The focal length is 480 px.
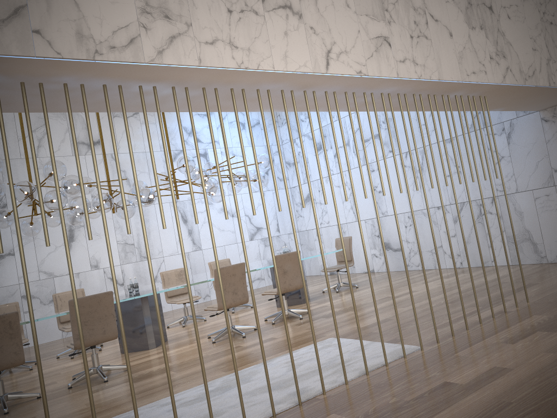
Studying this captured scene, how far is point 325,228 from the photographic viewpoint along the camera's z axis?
41.3ft

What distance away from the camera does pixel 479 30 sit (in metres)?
5.31

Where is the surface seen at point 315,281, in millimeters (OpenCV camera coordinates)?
(901, 1757, 11670)

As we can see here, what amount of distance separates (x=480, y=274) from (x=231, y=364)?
5.02m

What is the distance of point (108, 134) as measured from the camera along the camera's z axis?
1091 centimetres

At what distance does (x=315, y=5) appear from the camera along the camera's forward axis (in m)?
3.94

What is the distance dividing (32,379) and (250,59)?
5356 mm

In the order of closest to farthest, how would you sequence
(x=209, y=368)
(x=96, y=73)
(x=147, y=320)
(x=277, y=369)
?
(x=96, y=73) < (x=277, y=369) < (x=209, y=368) < (x=147, y=320)

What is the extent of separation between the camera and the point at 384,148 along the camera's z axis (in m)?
10.6

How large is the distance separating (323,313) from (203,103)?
4234 mm

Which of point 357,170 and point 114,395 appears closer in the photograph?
point 114,395

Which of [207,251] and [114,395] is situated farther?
[207,251]

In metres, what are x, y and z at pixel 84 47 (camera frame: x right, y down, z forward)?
(-1.14, -0.95, 2.82)

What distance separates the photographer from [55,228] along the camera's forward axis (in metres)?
10.00

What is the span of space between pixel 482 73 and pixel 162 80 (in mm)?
3568

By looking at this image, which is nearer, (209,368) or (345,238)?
(209,368)

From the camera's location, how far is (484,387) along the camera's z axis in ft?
10.9

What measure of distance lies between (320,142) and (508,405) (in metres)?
9.80

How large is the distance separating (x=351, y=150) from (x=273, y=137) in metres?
2.85

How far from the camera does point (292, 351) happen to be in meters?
5.26

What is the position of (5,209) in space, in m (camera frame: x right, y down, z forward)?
(-3.85, 0.01, 6.80)

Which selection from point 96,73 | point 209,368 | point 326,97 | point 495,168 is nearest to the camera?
point 96,73

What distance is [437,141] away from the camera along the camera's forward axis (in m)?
5.04
